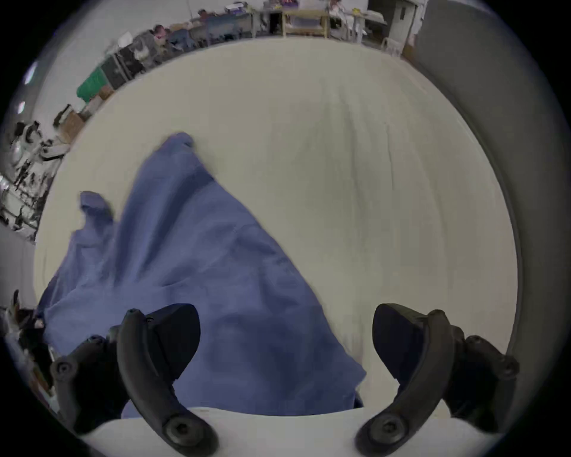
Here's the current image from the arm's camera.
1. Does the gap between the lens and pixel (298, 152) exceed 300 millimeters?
Nope
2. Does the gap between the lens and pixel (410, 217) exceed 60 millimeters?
Yep
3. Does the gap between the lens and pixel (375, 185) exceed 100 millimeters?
Yep
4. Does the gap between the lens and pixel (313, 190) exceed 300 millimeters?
Nope
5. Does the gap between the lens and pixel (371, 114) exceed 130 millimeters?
Yep
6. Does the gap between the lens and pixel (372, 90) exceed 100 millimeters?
Yep
